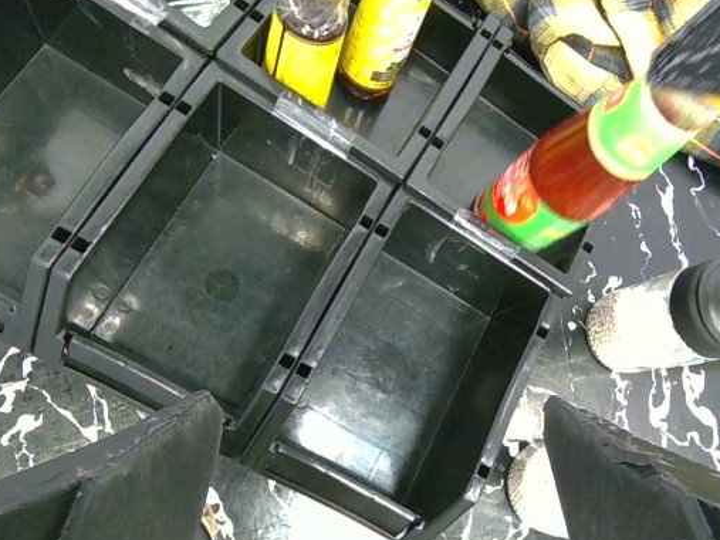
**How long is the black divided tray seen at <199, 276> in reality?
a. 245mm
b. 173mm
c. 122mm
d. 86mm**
b

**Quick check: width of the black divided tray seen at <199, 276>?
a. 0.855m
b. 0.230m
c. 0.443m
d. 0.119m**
d

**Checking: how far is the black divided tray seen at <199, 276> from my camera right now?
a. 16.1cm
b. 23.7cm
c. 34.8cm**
c

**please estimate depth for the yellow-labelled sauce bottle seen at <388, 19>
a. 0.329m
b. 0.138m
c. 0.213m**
a

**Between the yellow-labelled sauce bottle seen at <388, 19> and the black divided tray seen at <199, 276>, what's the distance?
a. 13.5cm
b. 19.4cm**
b

